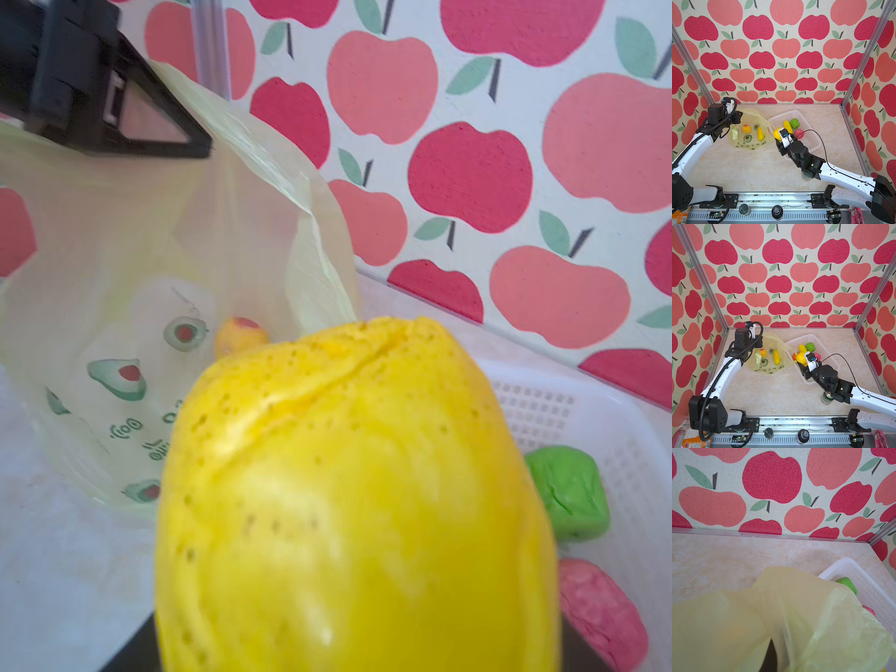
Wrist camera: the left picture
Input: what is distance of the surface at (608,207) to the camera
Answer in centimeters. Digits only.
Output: 45.8
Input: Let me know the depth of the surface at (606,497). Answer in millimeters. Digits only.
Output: 316
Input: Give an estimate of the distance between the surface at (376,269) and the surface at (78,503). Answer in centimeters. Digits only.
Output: 52.9
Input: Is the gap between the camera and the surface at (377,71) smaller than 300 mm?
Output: No.
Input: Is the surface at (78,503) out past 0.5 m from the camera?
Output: No.
